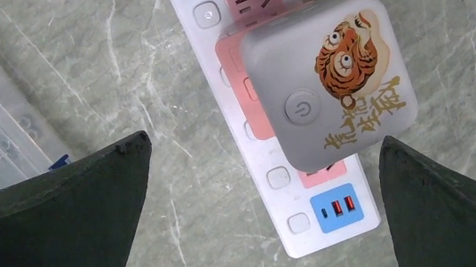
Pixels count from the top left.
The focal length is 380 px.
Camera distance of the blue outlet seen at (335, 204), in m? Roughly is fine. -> 0.29 metres
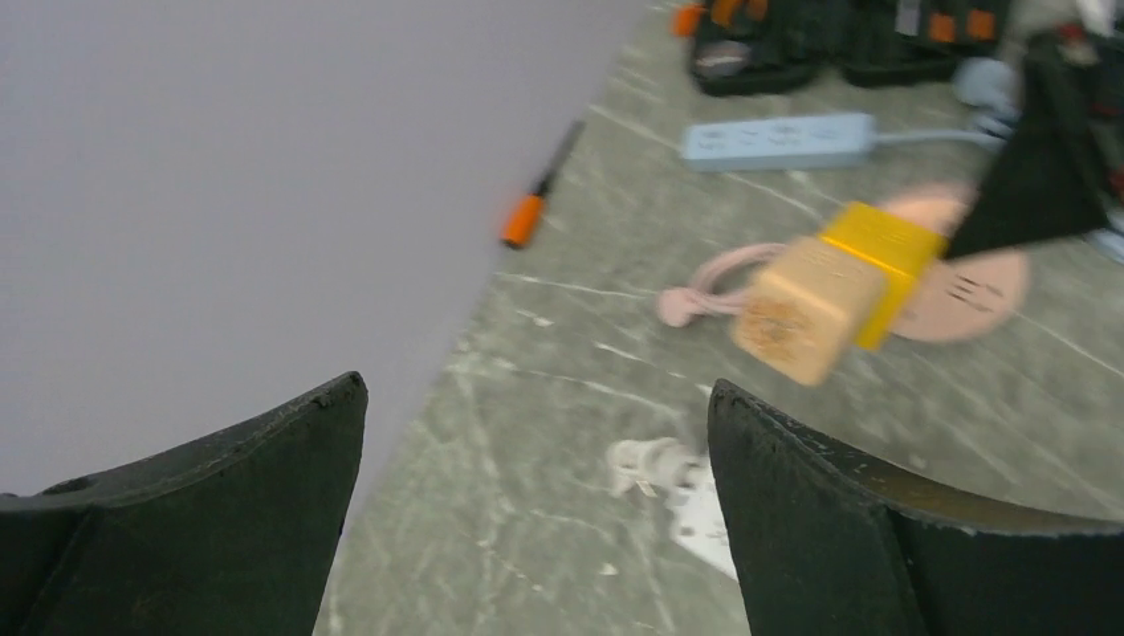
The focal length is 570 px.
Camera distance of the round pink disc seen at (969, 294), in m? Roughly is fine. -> 0.36 metres
